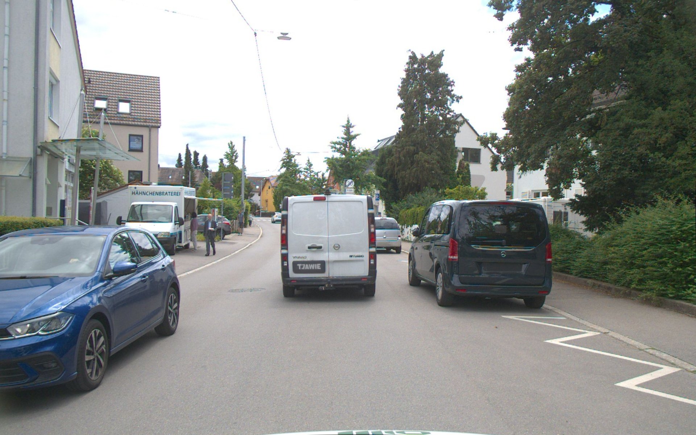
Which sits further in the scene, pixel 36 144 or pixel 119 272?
pixel 36 144

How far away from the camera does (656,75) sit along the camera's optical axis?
12.7 m

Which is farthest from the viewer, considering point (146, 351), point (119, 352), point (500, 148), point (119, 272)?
point (500, 148)

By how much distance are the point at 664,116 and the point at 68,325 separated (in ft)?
37.5

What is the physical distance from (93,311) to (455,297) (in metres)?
6.35

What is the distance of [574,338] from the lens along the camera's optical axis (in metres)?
7.71

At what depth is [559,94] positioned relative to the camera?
1496cm

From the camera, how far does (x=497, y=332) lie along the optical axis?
7.90m

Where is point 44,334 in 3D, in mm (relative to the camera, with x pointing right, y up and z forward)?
(-2725, -1011, 5158)

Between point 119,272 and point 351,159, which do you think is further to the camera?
point 351,159

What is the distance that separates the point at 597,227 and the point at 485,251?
8.60 meters

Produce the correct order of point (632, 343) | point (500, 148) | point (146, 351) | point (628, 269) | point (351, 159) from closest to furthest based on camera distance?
1. point (146, 351)
2. point (632, 343)
3. point (628, 269)
4. point (500, 148)
5. point (351, 159)

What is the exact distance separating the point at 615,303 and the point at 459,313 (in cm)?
322

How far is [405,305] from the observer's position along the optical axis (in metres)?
10.4

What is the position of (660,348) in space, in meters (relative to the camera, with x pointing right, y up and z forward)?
(3.73, -1.55, 7.11)

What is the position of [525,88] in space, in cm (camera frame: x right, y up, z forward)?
(445, 309, 1520)

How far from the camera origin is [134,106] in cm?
4888

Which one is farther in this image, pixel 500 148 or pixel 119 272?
pixel 500 148

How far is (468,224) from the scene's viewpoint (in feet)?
32.9

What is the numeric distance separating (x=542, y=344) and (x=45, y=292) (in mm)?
5483

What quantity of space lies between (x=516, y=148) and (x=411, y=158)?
2714 cm

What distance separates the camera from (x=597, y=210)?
55.1 ft

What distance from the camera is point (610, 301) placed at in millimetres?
10823
